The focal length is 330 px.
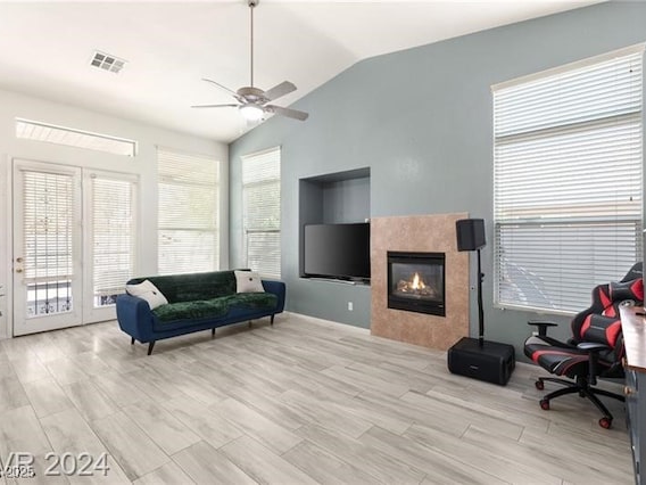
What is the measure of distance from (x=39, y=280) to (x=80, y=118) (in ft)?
8.20

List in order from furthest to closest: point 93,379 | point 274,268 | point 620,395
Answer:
point 274,268 > point 93,379 > point 620,395

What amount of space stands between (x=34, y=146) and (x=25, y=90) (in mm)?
736

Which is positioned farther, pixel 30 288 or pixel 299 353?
pixel 30 288

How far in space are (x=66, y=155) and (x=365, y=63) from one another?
468 centimetres

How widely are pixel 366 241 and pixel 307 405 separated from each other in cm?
264

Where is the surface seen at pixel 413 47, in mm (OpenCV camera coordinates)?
(1175, -2522, 4159)

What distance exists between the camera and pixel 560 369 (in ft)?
7.79

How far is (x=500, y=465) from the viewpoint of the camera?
1.95 m

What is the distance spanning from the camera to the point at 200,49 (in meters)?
4.05

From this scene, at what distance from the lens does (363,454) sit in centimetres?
208

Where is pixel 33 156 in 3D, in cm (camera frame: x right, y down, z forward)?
(-412, -123, 481)

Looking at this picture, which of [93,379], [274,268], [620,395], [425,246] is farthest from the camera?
[274,268]

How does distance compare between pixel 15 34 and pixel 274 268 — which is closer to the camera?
pixel 15 34

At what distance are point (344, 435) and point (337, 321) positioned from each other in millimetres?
2798

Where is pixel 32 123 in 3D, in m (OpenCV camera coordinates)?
(-4.17, -1.71, 4.85)

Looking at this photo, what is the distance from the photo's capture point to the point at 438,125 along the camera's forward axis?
13.0 feet

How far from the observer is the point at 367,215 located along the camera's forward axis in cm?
524

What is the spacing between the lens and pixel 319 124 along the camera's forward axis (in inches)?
207

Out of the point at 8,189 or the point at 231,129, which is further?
the point at 231,129

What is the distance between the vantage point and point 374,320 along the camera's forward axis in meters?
4.59

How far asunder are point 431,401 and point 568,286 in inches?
72.4

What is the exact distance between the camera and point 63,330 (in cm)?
500
